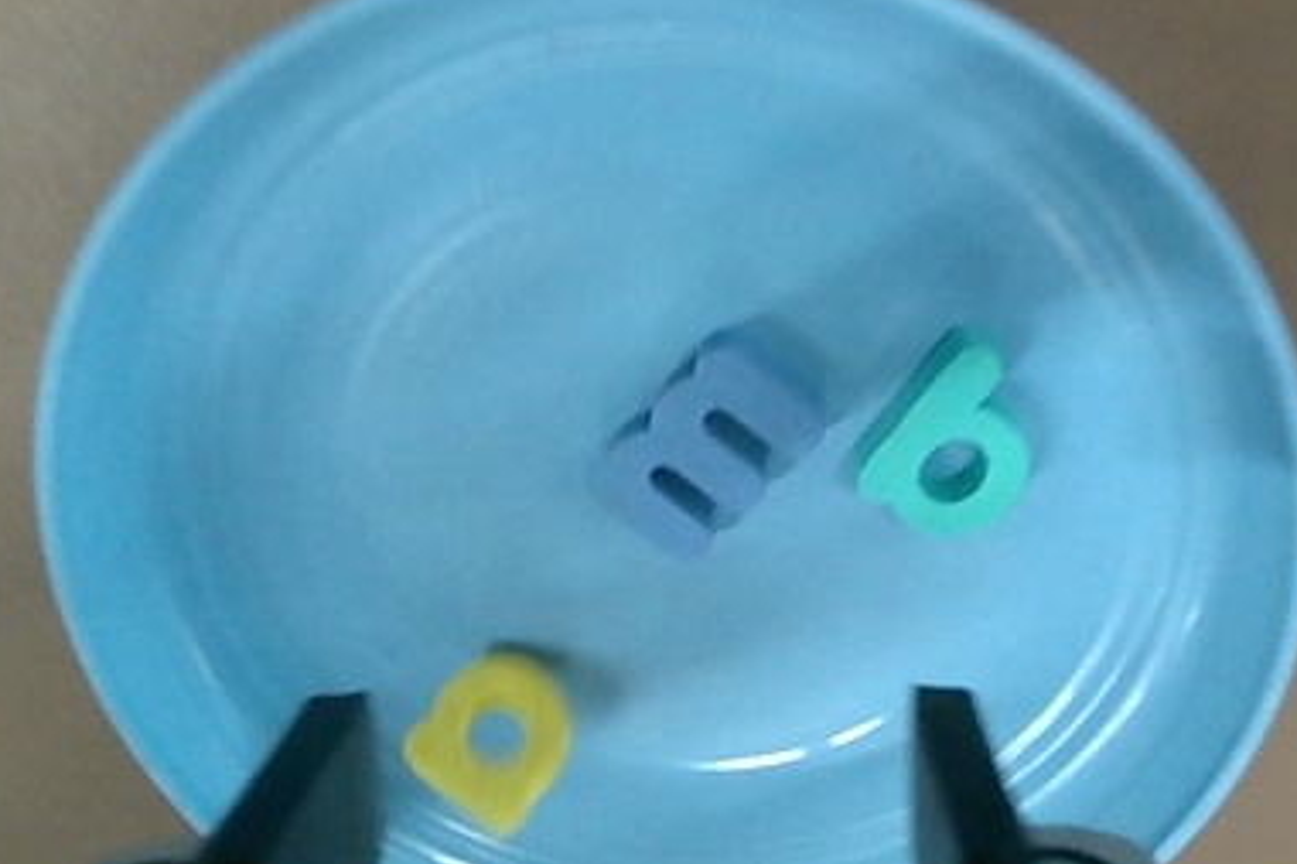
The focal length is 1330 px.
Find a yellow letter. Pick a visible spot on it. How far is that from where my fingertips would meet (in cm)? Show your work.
Where the fingertips would meet: pixel (644, 747), depth ≈ 16.4 cm
Yellow letter: pixel (489, 735), depth ≈ 24.3 cm
Ahead = object depth - fingertip depth = 24.3 - 16.4 = 7.9 cm
Right of the fingertips ≈ -3.3 cm
Down from the fingertips ≈ 2.8 cm
Total distance = sqrt(ahead^2 + right^2 + down^2) = sqrt(7.9^2 + (-3.3)^2 + 2.8^2) = 9.0 cm
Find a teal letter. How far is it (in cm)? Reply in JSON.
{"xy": [943, 442], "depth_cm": 21.5}
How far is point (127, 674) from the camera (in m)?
0.218
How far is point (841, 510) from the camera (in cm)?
22.4
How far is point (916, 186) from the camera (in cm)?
20.1
